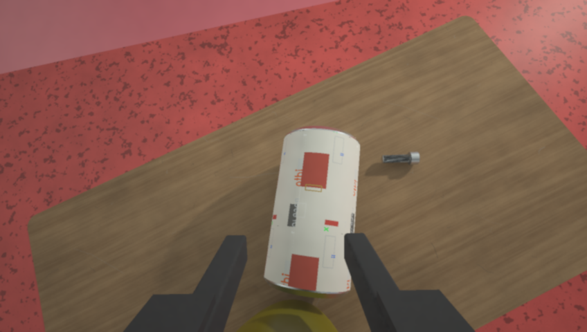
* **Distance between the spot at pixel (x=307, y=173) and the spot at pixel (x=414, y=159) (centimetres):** 11.5 centimeters
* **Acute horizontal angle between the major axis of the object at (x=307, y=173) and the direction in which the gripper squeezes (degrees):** 82°
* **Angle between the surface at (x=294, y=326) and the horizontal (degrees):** 89°
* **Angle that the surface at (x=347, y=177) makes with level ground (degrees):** 43°
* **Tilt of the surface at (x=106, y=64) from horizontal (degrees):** 0°
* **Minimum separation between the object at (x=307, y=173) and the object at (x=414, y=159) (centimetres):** 3.0 centimeters
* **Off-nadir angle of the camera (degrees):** 16°
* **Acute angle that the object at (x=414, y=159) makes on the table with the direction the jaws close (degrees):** 0°
